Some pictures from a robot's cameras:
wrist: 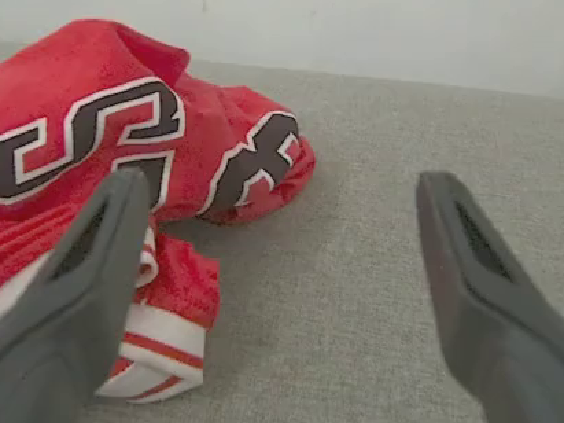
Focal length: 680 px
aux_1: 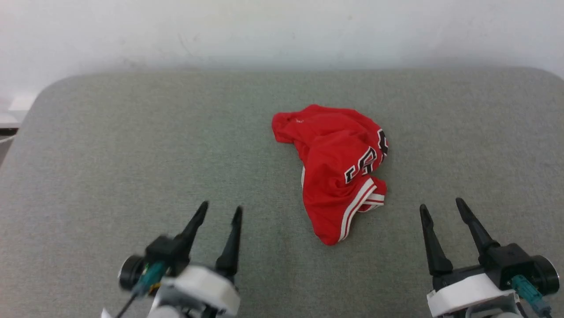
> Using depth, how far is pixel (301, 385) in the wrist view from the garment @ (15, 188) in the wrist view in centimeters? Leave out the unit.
11.8
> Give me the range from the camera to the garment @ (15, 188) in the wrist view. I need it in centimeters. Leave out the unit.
20.8
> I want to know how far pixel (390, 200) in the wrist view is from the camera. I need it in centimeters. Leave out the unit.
33.6
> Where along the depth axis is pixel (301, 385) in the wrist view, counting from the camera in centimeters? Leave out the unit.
24.6
